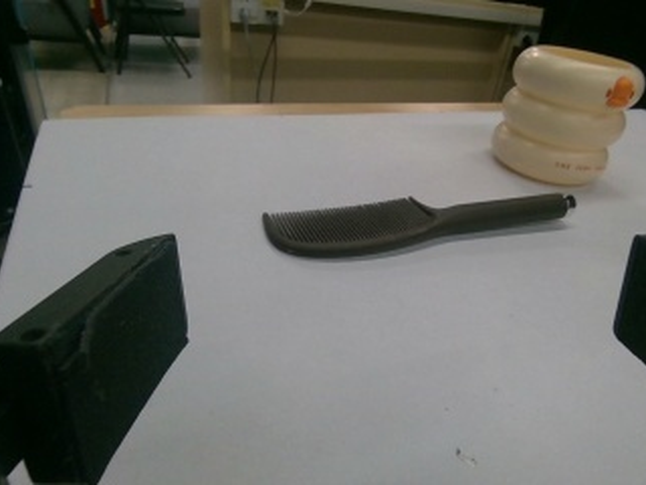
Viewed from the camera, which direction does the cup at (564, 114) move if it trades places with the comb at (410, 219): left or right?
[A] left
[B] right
[A]
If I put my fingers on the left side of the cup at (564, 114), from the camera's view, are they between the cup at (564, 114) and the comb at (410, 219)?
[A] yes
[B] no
[A]
